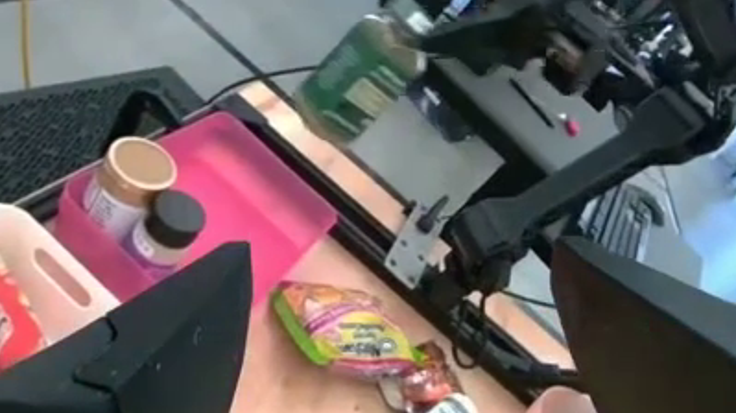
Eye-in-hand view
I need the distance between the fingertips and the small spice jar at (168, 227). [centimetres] 38.3 centimeters from the fingertips.
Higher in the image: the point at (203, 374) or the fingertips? In the image, the fingertips appear higher than the point at (203, 374).
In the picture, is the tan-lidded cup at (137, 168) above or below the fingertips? The tan-lidded cup at (137, 168) appears above the fingertips in the picture.
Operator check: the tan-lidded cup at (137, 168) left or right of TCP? Looks like left.
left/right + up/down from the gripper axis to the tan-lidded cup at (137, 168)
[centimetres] The gripper should go 18.0 centimeters left and 12.2 centimeters down.
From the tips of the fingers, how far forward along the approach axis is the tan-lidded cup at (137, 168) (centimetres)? That'd be 35.5 centimeters.
